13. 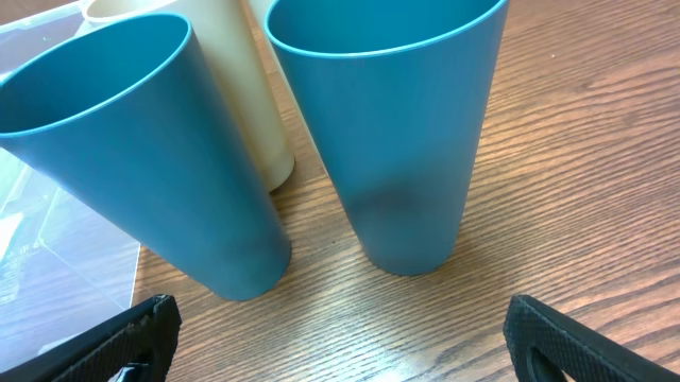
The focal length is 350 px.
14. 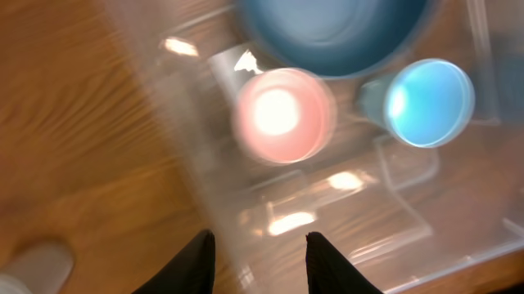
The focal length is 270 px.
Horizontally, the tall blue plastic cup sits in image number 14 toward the right.
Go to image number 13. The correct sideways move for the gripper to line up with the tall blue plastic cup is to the left.
